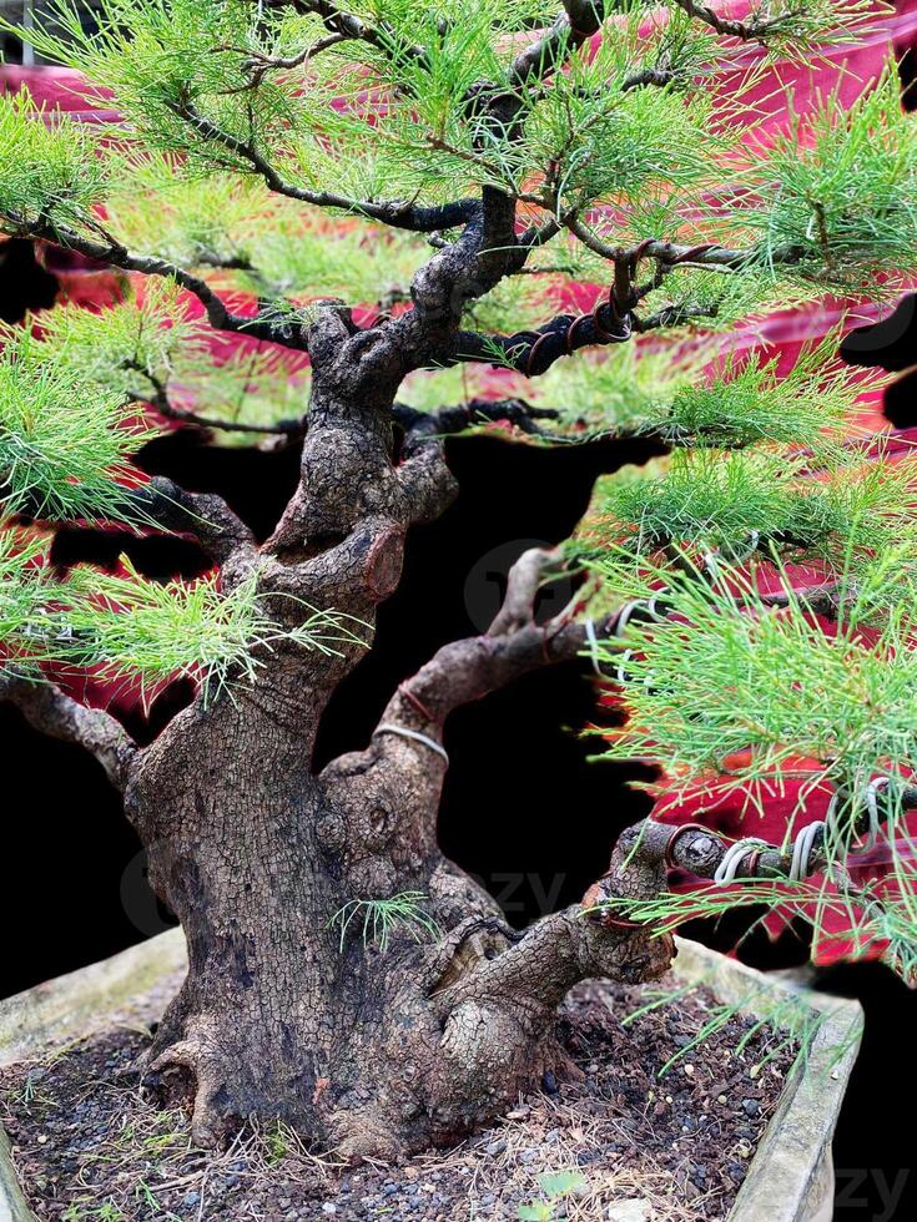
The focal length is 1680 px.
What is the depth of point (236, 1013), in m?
0.941
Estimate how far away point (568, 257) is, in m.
0.995
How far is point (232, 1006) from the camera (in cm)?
94.2
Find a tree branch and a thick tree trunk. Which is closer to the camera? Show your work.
Tree branch: pixel (329, 198), depth ≈ 85.6 cm
Thick tree trunk: pixel (349, 829), depth ≈ 98.2 cm
Compare the depths: 85.6 < 98.2
Closer to the camera: tree branch
